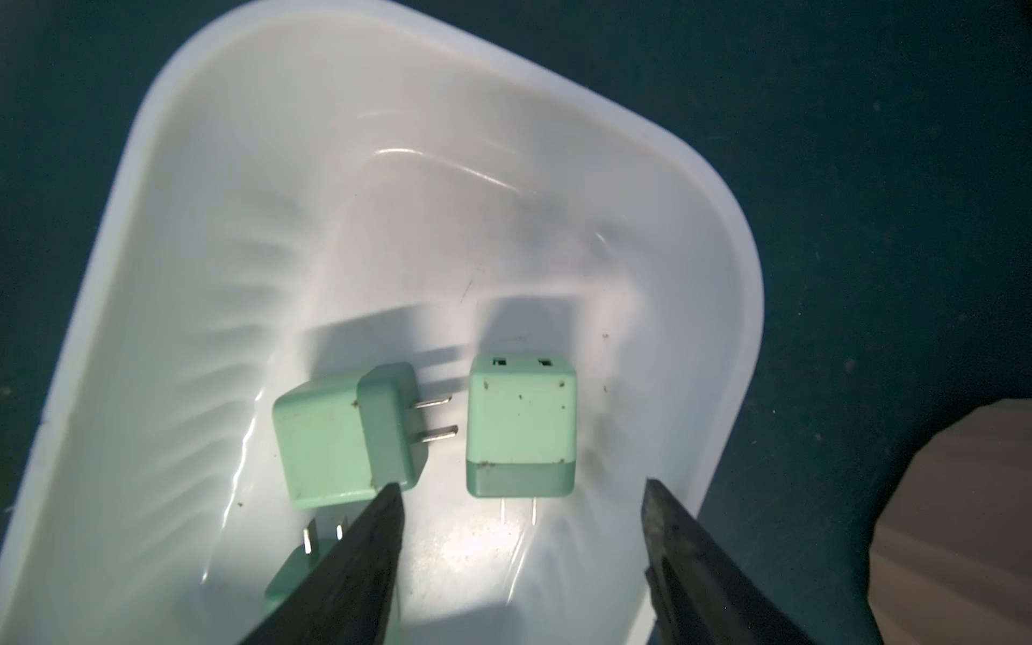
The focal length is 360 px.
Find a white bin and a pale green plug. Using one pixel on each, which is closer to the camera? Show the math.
White bin: pixel (378, 195), depth ≈ 15.3 cm
Pale green plug: pixel (521, 433), depth ≈ 13.1 cm
Depths: 13.1 < 15.3
Closer: pale green plug
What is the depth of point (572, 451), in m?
0.132
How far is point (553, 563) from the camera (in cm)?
15.3
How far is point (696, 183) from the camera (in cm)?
10.5
